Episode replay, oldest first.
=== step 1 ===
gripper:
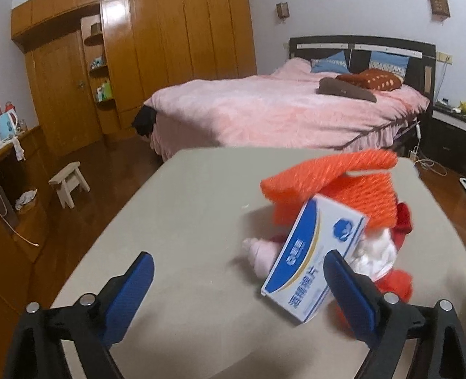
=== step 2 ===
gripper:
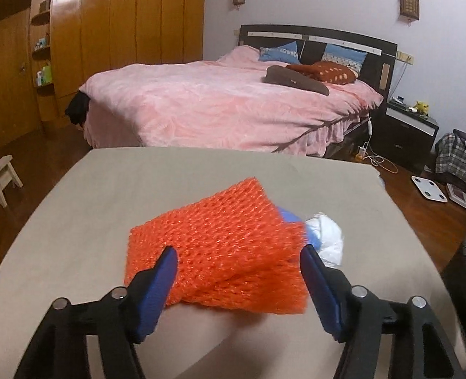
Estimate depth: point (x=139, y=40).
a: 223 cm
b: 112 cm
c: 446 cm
a
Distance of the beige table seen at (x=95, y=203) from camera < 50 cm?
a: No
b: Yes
b
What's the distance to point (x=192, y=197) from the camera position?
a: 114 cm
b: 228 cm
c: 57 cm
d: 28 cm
d
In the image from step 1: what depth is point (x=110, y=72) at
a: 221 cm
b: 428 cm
a
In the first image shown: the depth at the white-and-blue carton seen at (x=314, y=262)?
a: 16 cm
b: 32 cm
a
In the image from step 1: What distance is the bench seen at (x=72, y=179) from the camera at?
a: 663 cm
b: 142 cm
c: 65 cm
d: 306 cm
b
